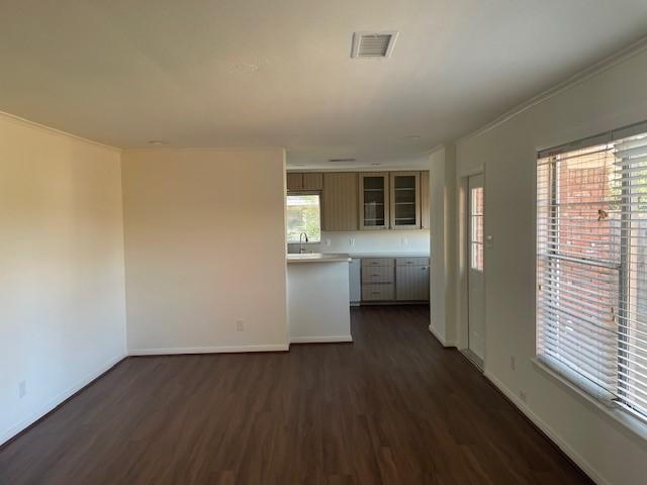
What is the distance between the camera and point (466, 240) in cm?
453

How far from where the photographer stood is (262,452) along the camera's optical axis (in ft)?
9.04

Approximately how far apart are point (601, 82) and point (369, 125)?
5.70 ft

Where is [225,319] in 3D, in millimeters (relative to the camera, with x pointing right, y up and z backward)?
(-1138, -902, -4734)

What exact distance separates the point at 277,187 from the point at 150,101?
6.83ft

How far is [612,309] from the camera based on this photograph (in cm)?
223

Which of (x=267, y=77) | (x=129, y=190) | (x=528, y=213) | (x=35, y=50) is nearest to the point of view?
(x=35, y=50)

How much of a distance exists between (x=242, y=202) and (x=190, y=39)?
2.93m

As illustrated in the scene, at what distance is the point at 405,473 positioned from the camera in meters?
2.49

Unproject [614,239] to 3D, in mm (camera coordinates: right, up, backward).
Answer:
(1583, 14, -2211)

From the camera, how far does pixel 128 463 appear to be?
2660 mm

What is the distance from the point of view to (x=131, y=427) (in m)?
3.11

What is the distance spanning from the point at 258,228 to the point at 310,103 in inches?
84.4

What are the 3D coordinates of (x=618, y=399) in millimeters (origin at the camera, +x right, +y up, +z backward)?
(1619, -864, -2230)

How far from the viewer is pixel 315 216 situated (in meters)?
7.26

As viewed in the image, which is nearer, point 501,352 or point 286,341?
point 501,352

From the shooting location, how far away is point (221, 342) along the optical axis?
15.6 ft

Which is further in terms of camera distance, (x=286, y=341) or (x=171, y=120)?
(x=286, y=341)

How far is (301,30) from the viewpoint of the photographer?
173 cm

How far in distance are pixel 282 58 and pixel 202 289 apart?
328 cm

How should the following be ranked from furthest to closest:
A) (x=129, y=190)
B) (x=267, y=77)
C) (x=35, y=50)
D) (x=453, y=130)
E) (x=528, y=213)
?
(x=129, y=190) > (x=453, y=130) > (x=528, y=213) > (x=267, y=77) > (x=35, y=50)

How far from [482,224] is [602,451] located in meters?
2.17

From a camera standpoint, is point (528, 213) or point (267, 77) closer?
point (267, 77)
